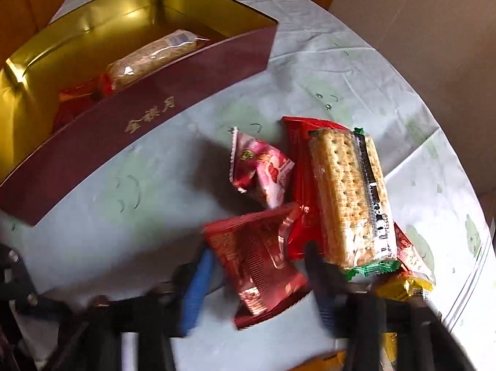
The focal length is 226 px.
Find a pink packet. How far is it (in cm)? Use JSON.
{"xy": [264, 170], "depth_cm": 13.1}
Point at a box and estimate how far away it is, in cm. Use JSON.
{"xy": [146, 119], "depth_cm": 14.2}
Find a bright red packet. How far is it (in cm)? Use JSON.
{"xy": [300, 163], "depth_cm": 15.4}
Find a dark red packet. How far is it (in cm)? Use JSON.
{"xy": [260, 265], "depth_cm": 10.6}
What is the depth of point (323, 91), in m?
0.21
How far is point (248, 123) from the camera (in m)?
0.17
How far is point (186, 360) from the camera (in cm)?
10.1
